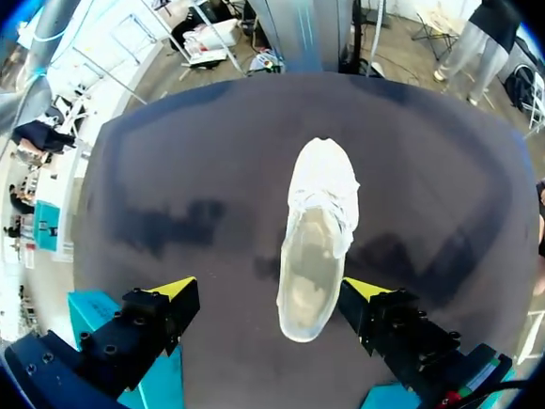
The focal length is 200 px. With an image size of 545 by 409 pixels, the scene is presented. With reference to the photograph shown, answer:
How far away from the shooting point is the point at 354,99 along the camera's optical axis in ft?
1.127

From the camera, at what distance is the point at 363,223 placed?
0.975ft

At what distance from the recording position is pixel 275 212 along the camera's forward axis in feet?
1.098

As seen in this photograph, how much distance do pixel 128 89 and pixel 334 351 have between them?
2375 mm

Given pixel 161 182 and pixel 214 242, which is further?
pixel 161 182

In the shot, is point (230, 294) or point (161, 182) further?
point (161, 182)

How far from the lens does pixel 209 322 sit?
321 millimetres

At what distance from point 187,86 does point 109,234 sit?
5.586 feet

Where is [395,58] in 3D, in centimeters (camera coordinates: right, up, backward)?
(110.4, 130.9, -116.2)

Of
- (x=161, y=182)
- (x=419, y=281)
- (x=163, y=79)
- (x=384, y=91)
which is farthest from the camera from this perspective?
(x=163, y=79)

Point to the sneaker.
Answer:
(314, 247)

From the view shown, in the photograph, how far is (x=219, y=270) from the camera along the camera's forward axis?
33.7 centimetres

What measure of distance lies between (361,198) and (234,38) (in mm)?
2127

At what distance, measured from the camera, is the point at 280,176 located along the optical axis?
34.5 centimetres

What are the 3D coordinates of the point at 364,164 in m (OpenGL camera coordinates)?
(0.159, 0.070, -0.315)

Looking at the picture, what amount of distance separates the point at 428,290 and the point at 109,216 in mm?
797

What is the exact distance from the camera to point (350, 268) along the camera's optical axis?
0.943ft

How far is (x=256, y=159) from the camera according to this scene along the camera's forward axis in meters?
0.362
